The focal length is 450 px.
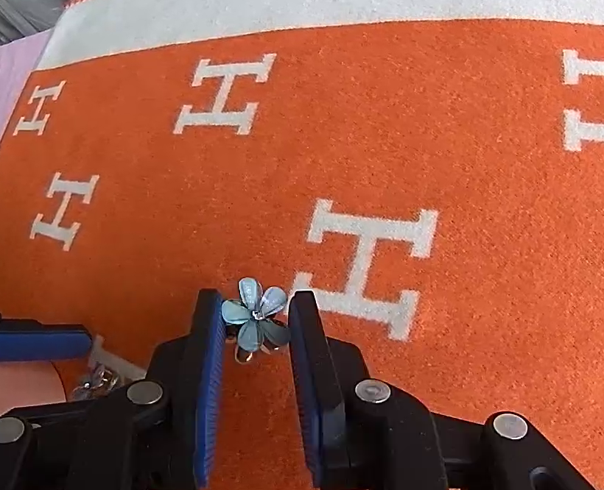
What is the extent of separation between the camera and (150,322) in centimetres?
18.3

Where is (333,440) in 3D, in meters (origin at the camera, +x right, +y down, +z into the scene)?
(0.006, 0.035, 0.077)

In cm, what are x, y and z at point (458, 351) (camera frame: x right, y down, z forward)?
(4.9, 3.4, 13.4)

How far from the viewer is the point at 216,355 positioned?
0.097 m

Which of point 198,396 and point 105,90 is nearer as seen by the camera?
point 198,396

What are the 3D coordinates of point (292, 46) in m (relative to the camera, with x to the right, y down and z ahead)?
(-0.003, -0.093, 0.198)

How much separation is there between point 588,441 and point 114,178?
23.7 cm

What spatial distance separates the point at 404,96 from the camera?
6.57 inches

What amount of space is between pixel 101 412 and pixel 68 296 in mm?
160

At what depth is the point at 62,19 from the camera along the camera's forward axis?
317 millimetres

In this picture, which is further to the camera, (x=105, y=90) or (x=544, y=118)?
(x=105, y=90)

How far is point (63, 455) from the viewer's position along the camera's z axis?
2.57 inches

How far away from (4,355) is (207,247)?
0.100 metres

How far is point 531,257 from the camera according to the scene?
13.2 cm

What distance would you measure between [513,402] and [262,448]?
0.085 metres

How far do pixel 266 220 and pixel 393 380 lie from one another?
0.078 m

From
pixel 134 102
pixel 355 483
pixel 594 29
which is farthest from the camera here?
pixel 134 102

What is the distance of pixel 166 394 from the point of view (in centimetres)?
7.9

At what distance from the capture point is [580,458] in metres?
0.107

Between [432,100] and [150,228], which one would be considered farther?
[150,228]

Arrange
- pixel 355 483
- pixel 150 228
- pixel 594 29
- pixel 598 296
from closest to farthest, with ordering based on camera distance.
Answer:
pixel 355 483, pixel 598 296, pixel 594 29, pixel 150 228

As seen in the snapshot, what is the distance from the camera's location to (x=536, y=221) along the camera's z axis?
13.5cm

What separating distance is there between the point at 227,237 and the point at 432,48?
0.115 metres
